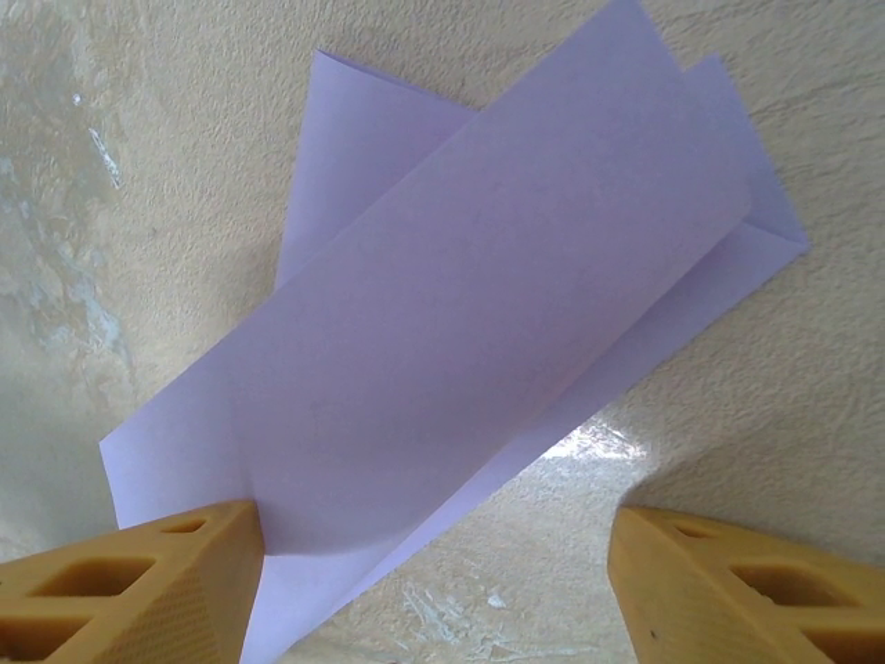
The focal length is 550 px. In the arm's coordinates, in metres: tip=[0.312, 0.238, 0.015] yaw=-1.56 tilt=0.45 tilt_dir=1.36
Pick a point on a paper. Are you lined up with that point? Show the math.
Paper: at (470, 318)
Going straight down, the gripper lands at: (454, 508)
Gap right in the image: about 0.005 m
Gap up in the image: about 0.040 m
Image right, in the arm's axes = (cos(yaw), sin(yaw)) = (cos(-1.56), sin(-1.56)) = (0.011, -1.000)
Image up, in the arm's axes = (-sin(yaw), cos(yaw)) = (1.000, 0.011)
Move = gap right * image right + gap up * image up = 0.005 * (0.011, -1.000) + 0.040 * (1.000, 0.011) = (0.040, -0.005) m
Target = tip + move = (0.312, 0.238) + (0.040, -0.005) = (0.352, 0.233) m
Distance to move = sqrt(0.040^2 + (-0.005)^2) = 0.040 m
Lined up (within 0.02 m)? 0.040 >= 0.02, so no
